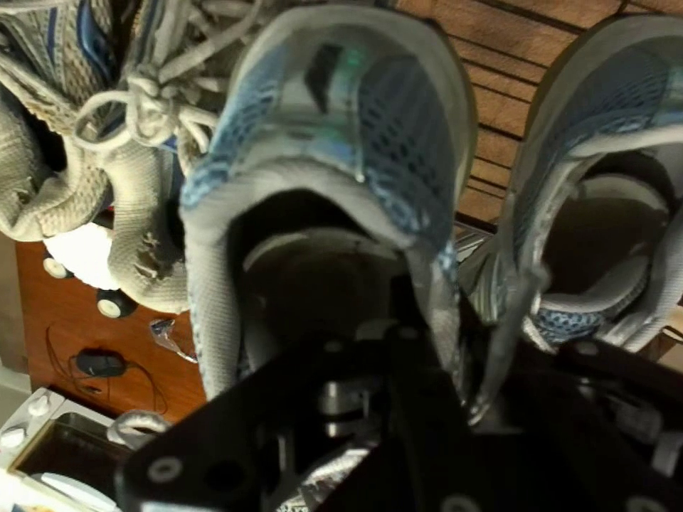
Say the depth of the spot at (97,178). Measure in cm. around 27.5 cm
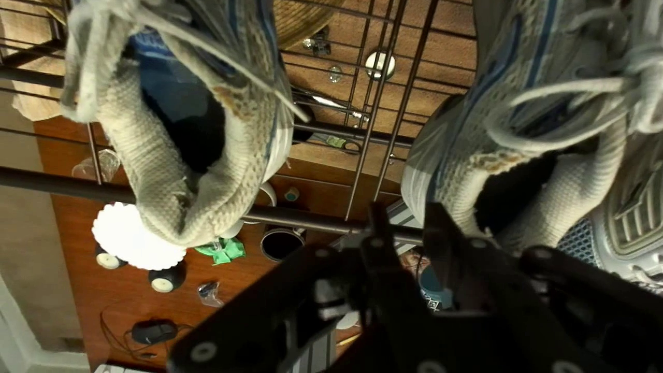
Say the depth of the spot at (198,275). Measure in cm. around 77.4 cm
